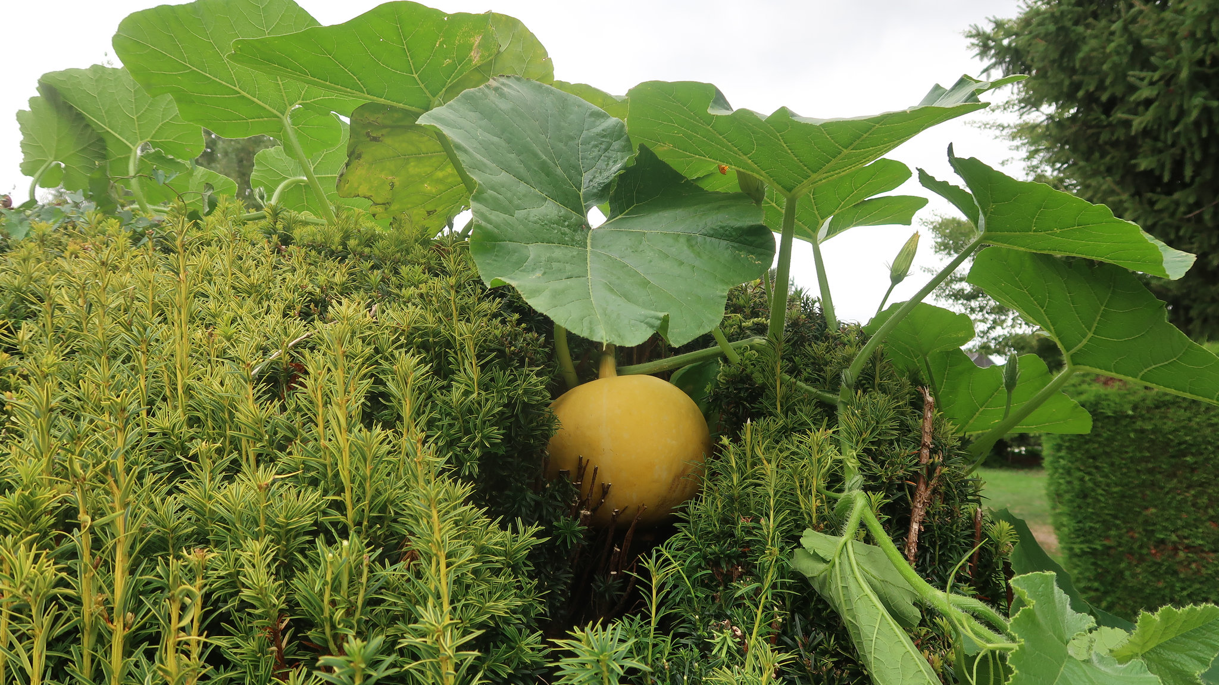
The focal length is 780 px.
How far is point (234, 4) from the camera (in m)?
1.091
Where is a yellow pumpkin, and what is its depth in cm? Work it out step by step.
Position in the image: (630, 445)
Edge pixels: (560, 398), (697, 490)
Size in the image = sqrt((697 - 560)**2 + (490 - 398)**2) = 165 px
Physical size ~ 17.6 cm
Depth = focal length * physical size / size in the image = 780 * 17.6 / 165 = 83.2 cm
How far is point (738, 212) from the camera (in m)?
0.838
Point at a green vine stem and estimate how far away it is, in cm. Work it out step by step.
Position in the image: (905, 313)
Edge pixels: (840, 398), (979, 235)
Size in the image = sqrt((979 - 840)**2 + (398 - 235)**2) = 214 px
Physical size ~ 23.6 cm
Depth = focal length * physical size / size in the image = 780 * 23.6 / 214 = 86.0 cm
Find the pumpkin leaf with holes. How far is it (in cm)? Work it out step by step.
Position in the image: (617, 255)
Edge pixels: (432, 111), (722, 301)
Size in the image = sqrt((722 - 432)**2 + (301 - 111)**2) = 347 px
Physical size ~ 35.7 cm
Depth = focal length * physical size / size in the image = 780 * 35.7 / 347 = 80.2 cm
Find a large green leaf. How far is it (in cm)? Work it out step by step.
Position in the image: (780, 136)
Edge pixels: (630, 132), (1007, 81)
Size in the image = sqrt((1007 - 630)**2 + (132 - 81)**2) = 380 px
Physical size ~ 39.9 cm
Depth = focal length * physical size / size in the image = 780 * 39.9 / 380 = 81.9 cm
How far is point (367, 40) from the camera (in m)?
0.899
